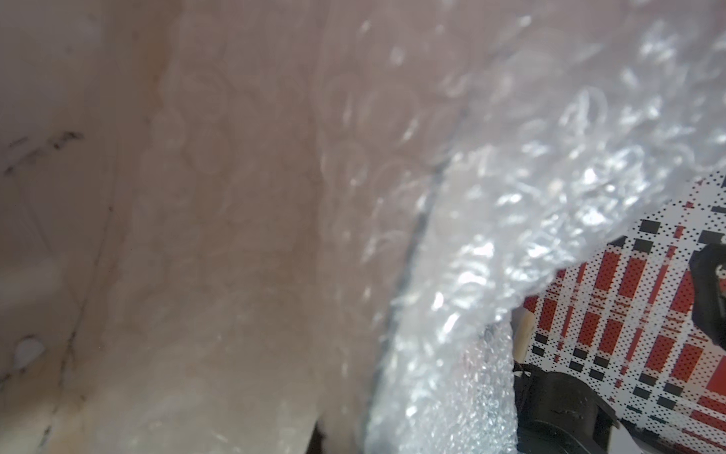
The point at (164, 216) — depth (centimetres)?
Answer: 9 centimetres
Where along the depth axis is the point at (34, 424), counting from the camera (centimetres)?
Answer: 8 centimetres
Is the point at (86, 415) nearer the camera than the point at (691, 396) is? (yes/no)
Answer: yes
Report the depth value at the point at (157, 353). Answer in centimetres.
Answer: 10 centimetres
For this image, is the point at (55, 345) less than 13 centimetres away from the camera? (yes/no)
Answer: yes
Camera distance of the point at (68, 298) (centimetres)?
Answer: 8 centimetres
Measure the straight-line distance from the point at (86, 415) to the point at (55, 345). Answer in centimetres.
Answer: 2 centimetres
